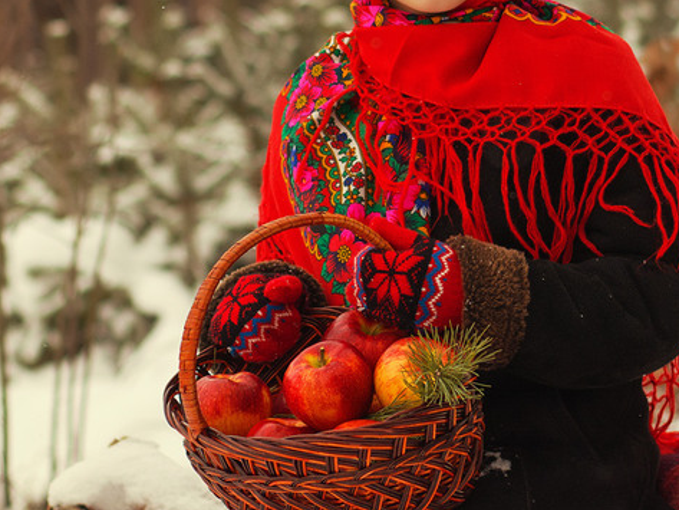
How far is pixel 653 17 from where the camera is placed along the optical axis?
5.63 m

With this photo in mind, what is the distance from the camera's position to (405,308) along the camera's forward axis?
62.4 inches

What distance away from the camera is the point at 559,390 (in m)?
1.73

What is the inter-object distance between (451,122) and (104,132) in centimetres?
450

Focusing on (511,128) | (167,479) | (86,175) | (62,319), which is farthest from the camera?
(62,319)

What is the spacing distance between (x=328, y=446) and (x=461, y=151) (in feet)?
2.10

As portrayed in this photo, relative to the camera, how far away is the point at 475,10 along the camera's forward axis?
1902 mm

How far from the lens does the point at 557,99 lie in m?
1.76

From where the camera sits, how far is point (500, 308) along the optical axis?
5.12ft

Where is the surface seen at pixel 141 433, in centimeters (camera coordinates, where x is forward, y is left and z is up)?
(372, 66, -60)

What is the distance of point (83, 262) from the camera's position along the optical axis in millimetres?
5717

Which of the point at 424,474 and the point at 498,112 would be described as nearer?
the point at 424,474

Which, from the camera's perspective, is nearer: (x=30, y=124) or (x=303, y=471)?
(x=303, y=471)

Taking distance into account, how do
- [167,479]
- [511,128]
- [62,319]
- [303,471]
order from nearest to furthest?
[303,471]
[511,128]
[167,479]
[62,319]

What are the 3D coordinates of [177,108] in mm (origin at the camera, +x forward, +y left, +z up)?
(6065, 900, 827)

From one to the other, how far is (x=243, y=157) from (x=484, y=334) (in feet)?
14.3

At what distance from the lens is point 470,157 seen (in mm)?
1790

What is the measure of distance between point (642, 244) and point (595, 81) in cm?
31

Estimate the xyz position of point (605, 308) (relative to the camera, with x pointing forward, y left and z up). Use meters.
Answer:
(1.58, -0.40, -0.08)

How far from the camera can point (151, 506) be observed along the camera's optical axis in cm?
263

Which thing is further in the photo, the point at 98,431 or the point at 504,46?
the point at 98,431

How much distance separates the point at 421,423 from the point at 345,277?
0.54 meters

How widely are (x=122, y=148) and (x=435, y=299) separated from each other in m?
4.33
